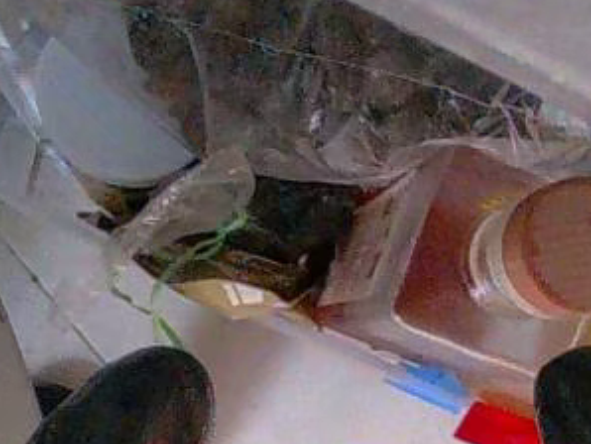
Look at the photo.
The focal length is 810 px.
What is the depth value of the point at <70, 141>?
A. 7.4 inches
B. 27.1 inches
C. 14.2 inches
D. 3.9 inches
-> C
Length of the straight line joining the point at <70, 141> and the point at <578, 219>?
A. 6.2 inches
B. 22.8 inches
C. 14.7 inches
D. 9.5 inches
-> D
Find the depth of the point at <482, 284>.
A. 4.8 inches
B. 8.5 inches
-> B
